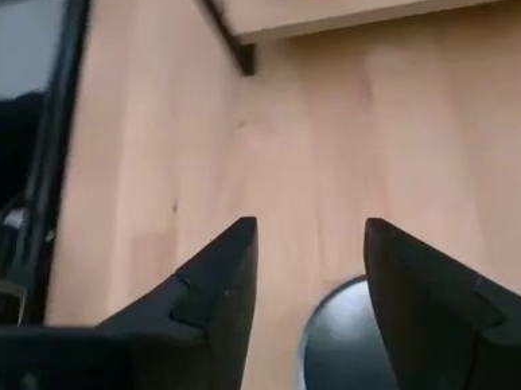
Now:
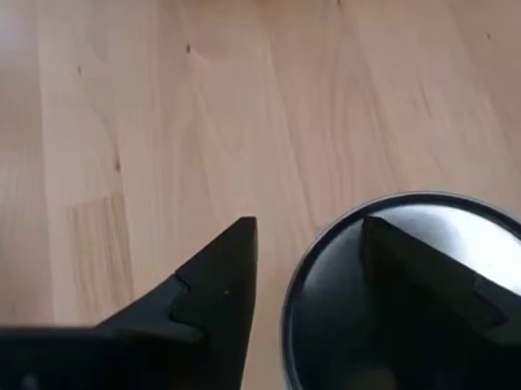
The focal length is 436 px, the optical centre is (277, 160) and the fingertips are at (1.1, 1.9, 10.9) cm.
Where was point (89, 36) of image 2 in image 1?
[167, 103]
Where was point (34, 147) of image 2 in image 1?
[110, 183]
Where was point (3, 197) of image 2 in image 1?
[79, 219]
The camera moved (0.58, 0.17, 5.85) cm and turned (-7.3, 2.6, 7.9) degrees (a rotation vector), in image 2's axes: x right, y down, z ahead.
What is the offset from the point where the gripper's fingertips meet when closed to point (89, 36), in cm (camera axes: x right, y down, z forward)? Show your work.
In image 1: (167, 103)
Lens distortion: small
Corrected for the turn = (167, 103) rotated by (7.3, -2.6, -7.9) degrees = (132, 62)
Disparity in x = 132 - 89 = 43 px
Pixels from centre = 132 - 277 = -145 px
Depth = (focal length * move right - pixels from centre * move ahead) / disparity = (436 * 0.58 - (-145) * 5.85) / 43 = (252.88 - (-848.25)) / 43 = 1101.13 / 43 = 25.6 cm
Right of the camera = (x - centre x) * depth / focal length = (89 - 277) * 25.6 / 436 = -11.0 cm
Down from the camera = (y - centre y) * depth / focal length = (36 - 160) * 25.6 / 436 = -7.3 cm
Offset = (right, down, depth) - fingertips = (-11.0, -7.3, 25.6) - (1.1, 1.9, 10.9) = (-12.1, -9.2, 14.7) cm
If I closed now, would that point be between the fingertips? no
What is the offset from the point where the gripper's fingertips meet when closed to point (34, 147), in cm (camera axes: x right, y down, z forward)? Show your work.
In image 1: (110, 183)
Lens distortion: small
Corrected for the turn = (110, 183) rotated by (7.3, -2.6, -7.9) degrees = (88, 152)
Disparity in x = 88 - 34 = 54 px
Pixels from centre = 88 - 277 = -189 px
Depth = (focal length * move right - pixels from centre * move ahead) / disparity = (436 * 0.58 - (-189) * 5.85) / 54 = (252.88 - (-1105.65)) / 54 = 1358.53 / 54 = 25.2 cm
Right of the camera ≈ -14.2 cm
Down from the camera ≈ -0.8 cm
Offset = (right, down, depth) - fingertips = (-14.2, -0.8, 25.2) - (1.1, 1.9, 10.9) = (-15.3, -2.7, 14.3) cm
If I closed now, would that point be between the fingertips? no
